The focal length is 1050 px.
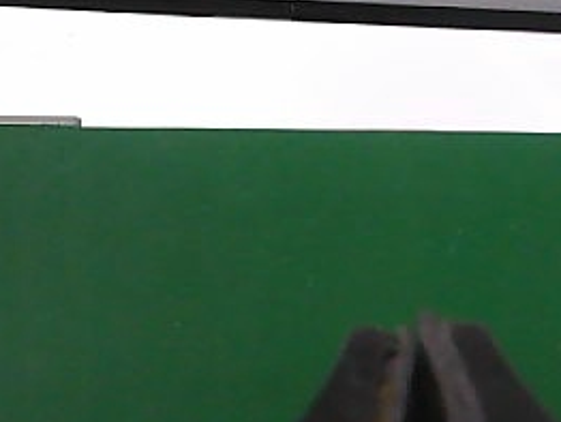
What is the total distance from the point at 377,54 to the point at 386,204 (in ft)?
0.684

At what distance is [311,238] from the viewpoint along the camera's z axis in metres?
0.377

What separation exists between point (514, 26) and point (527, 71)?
0.045 m

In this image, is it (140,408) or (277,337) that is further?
(277,337)

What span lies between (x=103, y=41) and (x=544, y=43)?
25.2 centimetres

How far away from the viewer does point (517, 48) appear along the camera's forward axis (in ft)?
1.965

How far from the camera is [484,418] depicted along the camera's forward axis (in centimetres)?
9.4

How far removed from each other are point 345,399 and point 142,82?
1.518 feet

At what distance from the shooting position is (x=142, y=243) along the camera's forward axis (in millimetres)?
370

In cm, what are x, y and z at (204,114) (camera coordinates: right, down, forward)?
(-3.8, -4.9, 53.4)

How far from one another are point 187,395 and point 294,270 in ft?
0.203

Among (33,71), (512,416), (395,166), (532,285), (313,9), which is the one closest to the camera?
(512,416)

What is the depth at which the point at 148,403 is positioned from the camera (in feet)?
1.058

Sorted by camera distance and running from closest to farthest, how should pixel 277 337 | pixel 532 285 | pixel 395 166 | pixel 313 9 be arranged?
pixel 277 337 < pixel 532 285 < pixel 395 166 < pixel 313 9

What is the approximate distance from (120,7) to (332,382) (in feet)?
1.696

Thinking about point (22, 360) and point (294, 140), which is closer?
point (22, 360)

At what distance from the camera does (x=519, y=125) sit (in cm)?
54.7

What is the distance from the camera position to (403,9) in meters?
0.608

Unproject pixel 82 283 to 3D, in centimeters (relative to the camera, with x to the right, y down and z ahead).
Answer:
(-6.4, 2.3, 35.5)

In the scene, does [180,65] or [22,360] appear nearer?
[22,360]

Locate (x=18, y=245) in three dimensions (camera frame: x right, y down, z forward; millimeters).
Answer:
(-86, 11, 366)

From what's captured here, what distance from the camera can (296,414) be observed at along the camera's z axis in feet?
1.056

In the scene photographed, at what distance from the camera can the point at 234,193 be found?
0.391m
